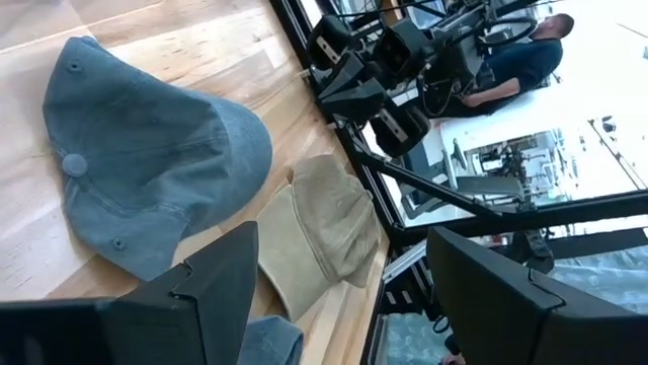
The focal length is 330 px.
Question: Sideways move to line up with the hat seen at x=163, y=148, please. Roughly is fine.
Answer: 157 mm left

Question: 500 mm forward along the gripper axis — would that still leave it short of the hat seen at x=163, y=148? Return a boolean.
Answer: false

